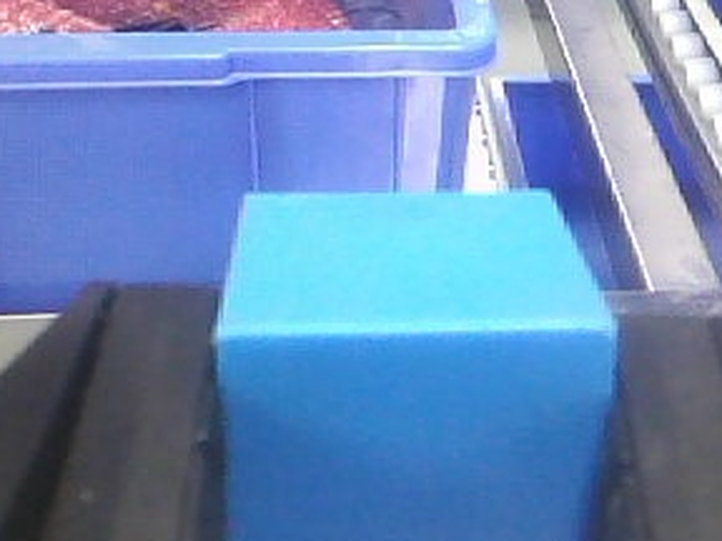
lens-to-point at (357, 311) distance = 10.6 cm
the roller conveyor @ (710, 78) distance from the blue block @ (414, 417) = 77.6 cm
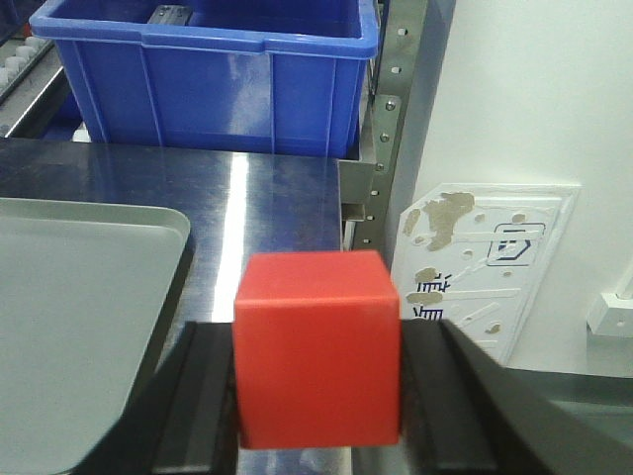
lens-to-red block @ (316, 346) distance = 9.7 cm
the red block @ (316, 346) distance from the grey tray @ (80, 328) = 30.4 cm
